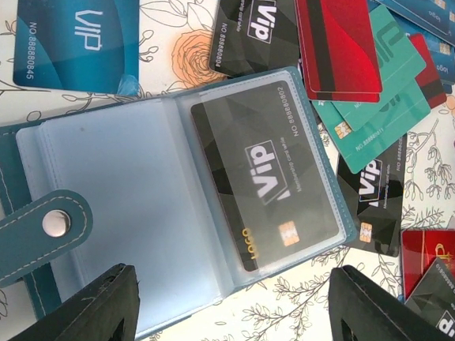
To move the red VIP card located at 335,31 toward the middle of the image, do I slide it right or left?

Left

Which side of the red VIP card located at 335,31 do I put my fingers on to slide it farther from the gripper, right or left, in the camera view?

Left

